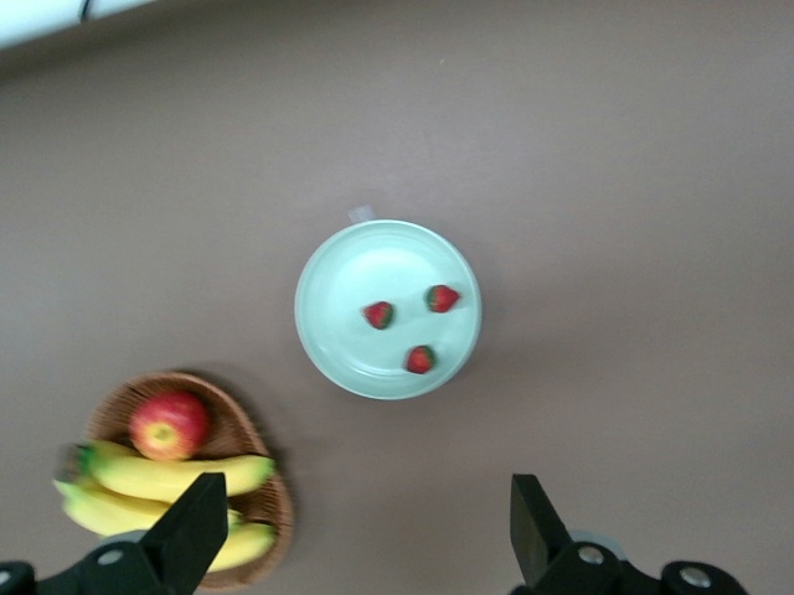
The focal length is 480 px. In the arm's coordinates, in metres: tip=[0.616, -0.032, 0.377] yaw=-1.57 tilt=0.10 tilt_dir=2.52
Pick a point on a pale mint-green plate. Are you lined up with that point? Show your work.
Pale mint-green plate: pixel (376, 260)
Where the gripper would land: (411, 300)
Offset right in the image ≈ -0.038 m
Offset up in the image ≈ 0.044 m
Image right, in the arm's axes = (cos(yaw), sin(yaw)) = (cos(-1.57), sin(-1.57)) = (0.001, -1.000)
Image up, in the arm's axes = (-sin(yaw), cos(yaw)) = (1.000, 0.001)
Move = offset right · image right + offset up · image up = -0.038 · (0.001, -1.000) + 0.044 · (1.000, 0.001) = (0.044, 0.038) m
Goal = tip + move = (0.616, -0.032) + (0.044, 0.038) = (0.660, 0.006) m
Length of the move = √(0.044² + 0.038²) = 0.058 m
Lined up (within 0.02 m)? 0.058 ≥ 0.02, so no
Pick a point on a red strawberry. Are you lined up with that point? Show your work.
Red strawberry: pixel (379, 315)
Where the gripper would land: (411, 300)
Offset right in the image ≈ -0.034 m
Offset up in the image ≈ -0.012 m
Image right, in the arm's axes = (cos(yaw), sin(yaw)) = (cos(-1.57), sin(-1.57)) = (0.001, -1.000)
Image up, in the arm's axes = (-sin(yaw), cos(yaw)) = (1.000, 0.001)
Move = offset right · image right + offset up · image up = -0.034 · (0.001, -1.000) + (-0.012) · (1.000, 0.001) = (-0.012, 0.034) m
Goal = tip + move = (0.616, -0.032) + (-0.012, 0.034) = (0.604, 0.002) m
Length of the move = √((-0.012)² + 0.034²) = 0.036 m
Lined up (within 0.02 m)? 0.036 ≥ 0.02, so no
